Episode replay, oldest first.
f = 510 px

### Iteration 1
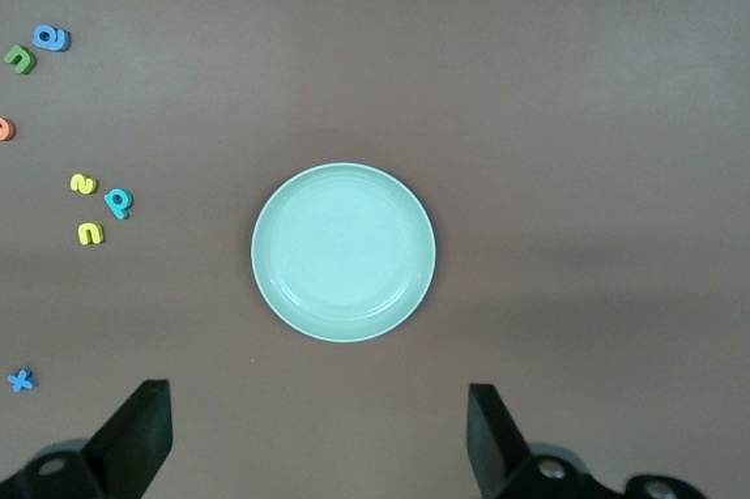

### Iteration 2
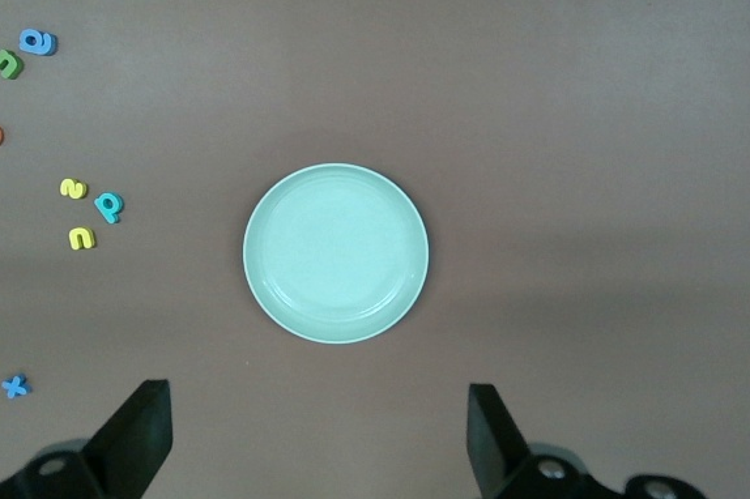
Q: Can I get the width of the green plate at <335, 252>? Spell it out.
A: eight inches
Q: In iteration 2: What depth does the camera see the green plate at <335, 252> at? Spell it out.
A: twenty-two inches
